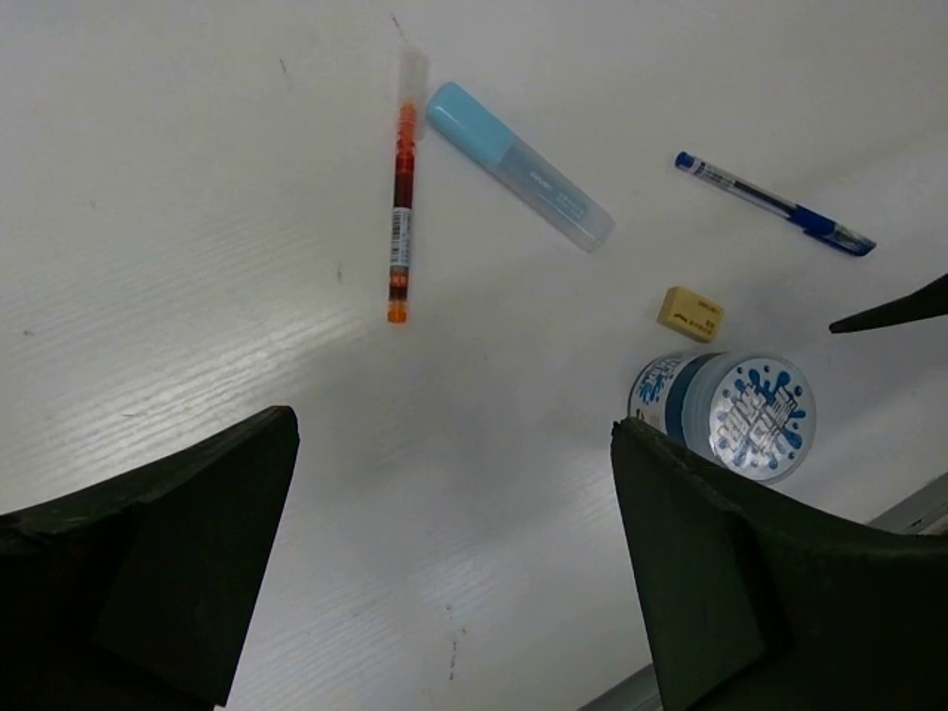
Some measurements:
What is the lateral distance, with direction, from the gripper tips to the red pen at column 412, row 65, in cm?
left: 2.8
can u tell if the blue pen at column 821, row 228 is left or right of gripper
right
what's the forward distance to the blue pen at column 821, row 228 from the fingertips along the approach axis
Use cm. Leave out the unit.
21.3
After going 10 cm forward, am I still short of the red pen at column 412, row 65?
yes
